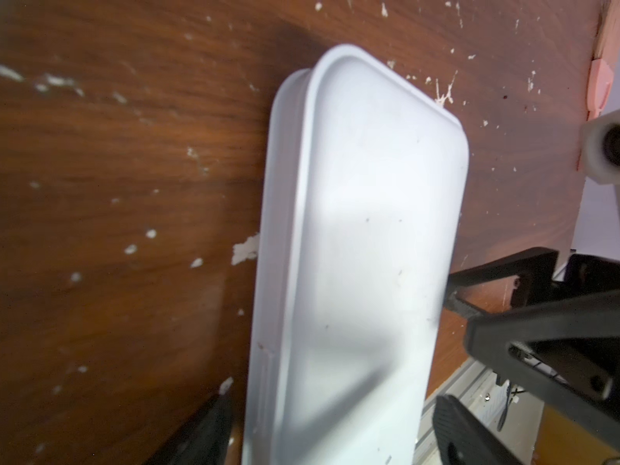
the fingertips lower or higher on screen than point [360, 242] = Lower
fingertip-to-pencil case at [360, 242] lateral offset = Right 1.0 cm
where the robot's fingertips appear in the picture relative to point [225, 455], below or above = Above
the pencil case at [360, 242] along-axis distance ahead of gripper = 1.5 cm
